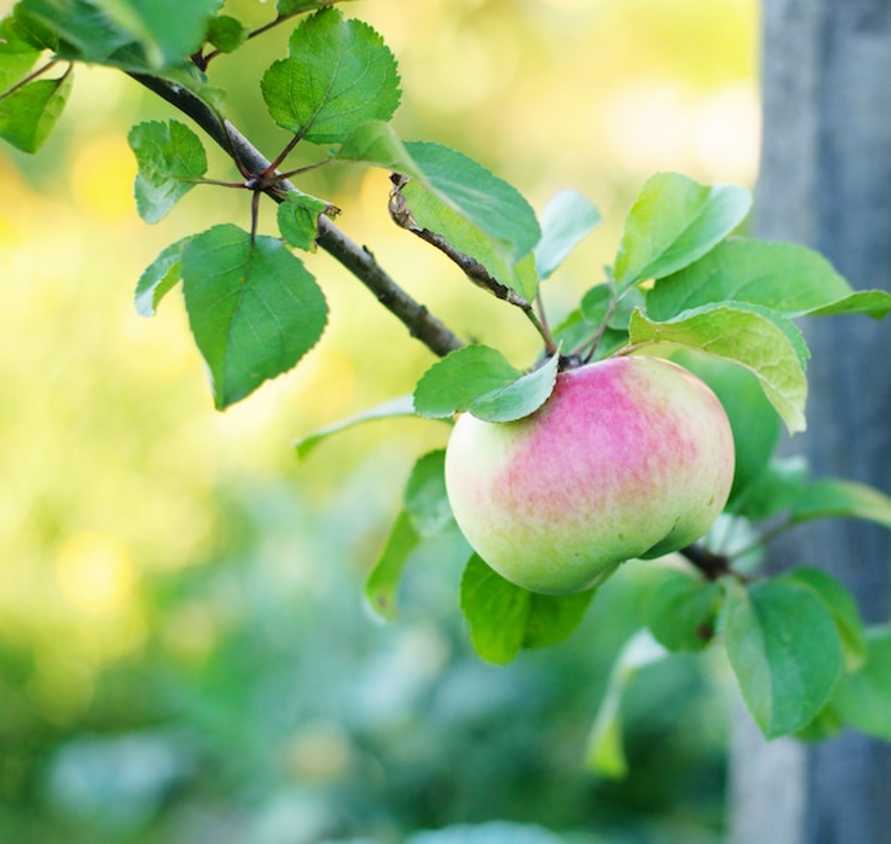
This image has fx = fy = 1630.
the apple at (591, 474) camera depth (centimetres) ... 42
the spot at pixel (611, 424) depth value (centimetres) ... 42
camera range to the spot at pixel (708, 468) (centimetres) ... 44
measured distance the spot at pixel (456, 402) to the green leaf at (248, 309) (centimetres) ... 6
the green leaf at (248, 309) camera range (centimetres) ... 41
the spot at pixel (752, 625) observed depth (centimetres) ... 51
